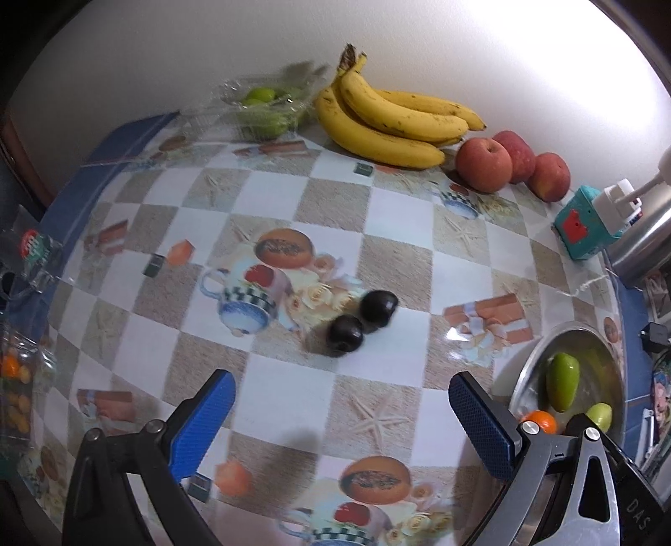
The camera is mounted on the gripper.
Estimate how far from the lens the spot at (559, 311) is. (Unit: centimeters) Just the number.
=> 20.9
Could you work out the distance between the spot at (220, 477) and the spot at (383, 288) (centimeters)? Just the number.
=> 19.7
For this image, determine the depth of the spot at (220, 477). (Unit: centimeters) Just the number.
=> 13.9
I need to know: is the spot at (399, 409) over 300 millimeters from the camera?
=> No
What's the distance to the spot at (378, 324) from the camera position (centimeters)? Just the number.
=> 18.2
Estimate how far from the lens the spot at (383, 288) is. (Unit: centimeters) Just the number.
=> 20.7
